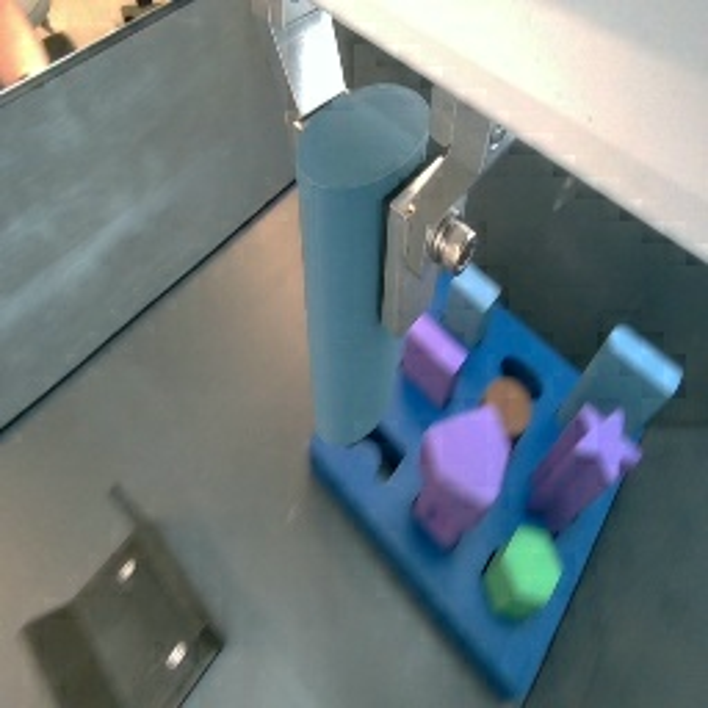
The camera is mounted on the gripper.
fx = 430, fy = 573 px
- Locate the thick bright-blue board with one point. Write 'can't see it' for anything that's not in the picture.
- [468, 595]
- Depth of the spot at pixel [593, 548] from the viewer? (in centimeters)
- Around 40.8 cm
